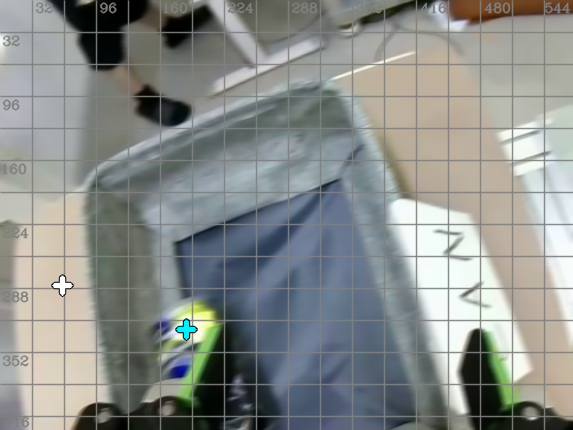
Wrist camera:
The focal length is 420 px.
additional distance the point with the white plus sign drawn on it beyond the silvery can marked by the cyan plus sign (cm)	12.9
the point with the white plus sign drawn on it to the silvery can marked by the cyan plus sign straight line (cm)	22.9
